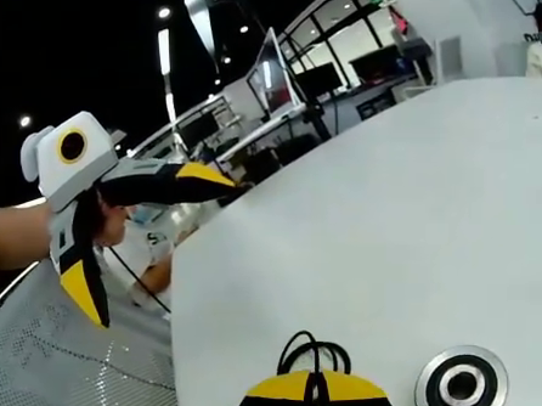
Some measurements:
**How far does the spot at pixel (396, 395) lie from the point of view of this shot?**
Roughly 8.8 cm from the viewpoint.

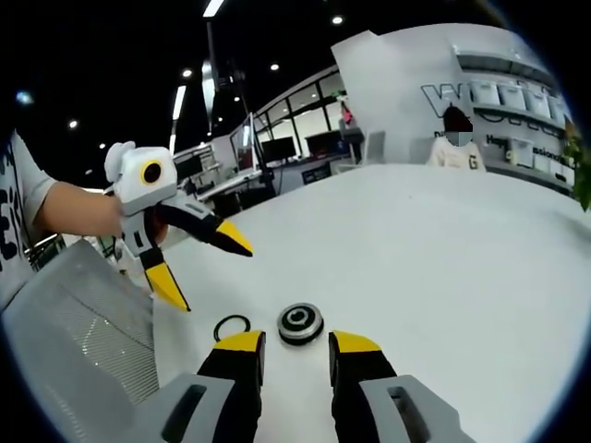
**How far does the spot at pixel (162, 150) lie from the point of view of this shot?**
Roughly 16.3 cm from the viewpoint.

